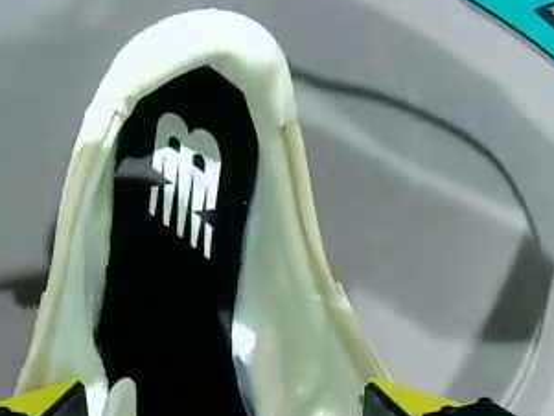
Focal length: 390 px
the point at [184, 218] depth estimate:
16.2 cm
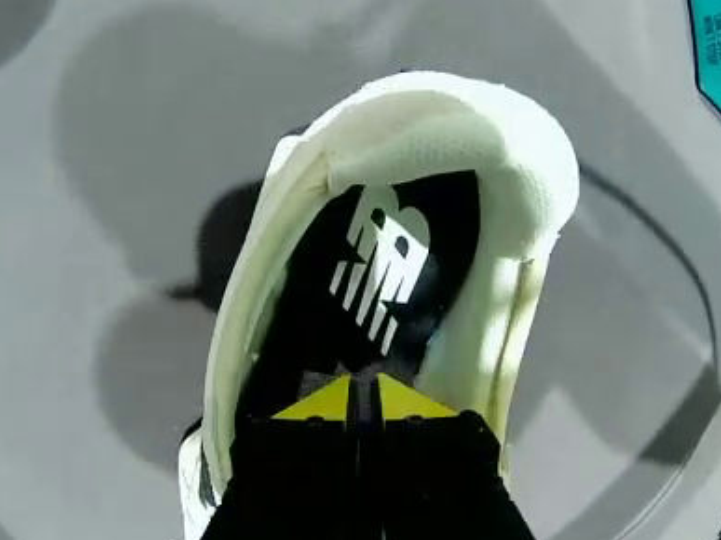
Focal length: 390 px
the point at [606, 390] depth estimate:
22.1 cm
